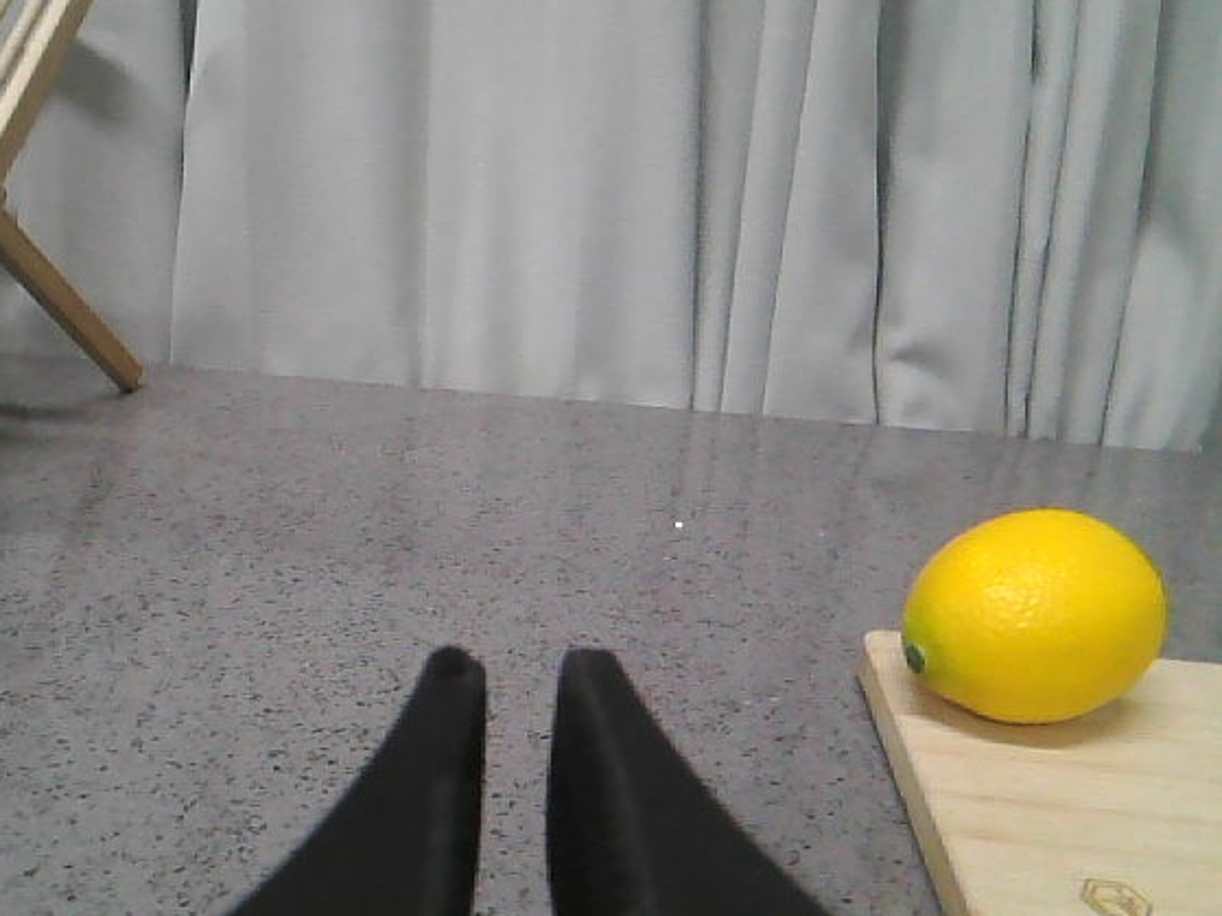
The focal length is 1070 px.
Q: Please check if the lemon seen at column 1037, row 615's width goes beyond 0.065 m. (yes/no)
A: yes
